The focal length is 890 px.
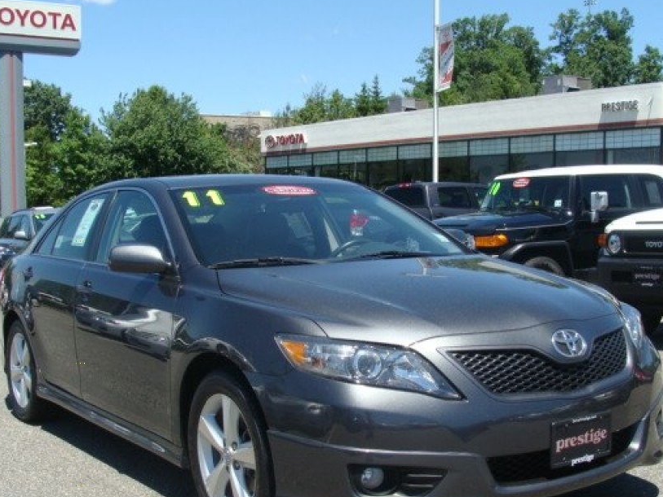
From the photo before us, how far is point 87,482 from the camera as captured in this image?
16.4 ft

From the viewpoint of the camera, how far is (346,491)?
3.44m

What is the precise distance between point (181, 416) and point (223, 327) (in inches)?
24.1

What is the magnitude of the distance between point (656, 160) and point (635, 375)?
2543cm

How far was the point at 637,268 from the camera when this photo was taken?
9.23m

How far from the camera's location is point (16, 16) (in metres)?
35.4

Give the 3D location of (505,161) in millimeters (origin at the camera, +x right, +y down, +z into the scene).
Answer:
(6405, -3201, 32931)

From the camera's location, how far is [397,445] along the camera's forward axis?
340 centimetres

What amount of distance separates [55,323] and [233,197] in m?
1.60

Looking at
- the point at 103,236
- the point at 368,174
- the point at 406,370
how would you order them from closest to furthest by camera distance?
the point at 406,370 → the point at 103,236 → the point at 368,174

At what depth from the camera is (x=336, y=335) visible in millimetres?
3575

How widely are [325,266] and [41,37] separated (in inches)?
1363

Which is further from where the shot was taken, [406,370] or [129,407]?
[129,407]

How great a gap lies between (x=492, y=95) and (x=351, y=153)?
3887 cm

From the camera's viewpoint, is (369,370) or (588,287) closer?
(369,370)

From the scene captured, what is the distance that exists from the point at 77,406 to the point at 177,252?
1.48m

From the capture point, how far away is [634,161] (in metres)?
28.5

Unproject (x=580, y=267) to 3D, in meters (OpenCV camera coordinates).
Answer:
(3.28, 0.25, 11.74)

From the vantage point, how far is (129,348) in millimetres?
4703

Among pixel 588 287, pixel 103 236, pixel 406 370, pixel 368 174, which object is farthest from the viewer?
pixel 368 174

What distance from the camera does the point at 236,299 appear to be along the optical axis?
159 inches

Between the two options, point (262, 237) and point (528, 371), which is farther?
point (262, 237)

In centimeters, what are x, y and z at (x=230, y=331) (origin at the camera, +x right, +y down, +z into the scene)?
(-45, 37, 393)
